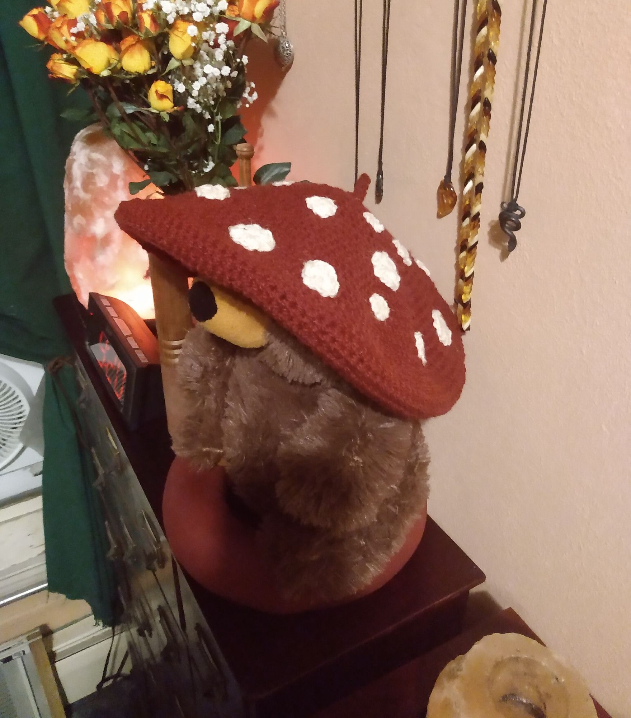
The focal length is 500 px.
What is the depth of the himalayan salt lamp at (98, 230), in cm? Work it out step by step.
Edge pixels: (98, 124), (110, 296)
True span ≈ 31.0 cm
Apparent span = sqrt((110 - 98)^2 + (296 - 124)^2) = 172 px
Distance = focal length * true span / apparent span = 500 * 31.0 / 172 = 90.1 cm
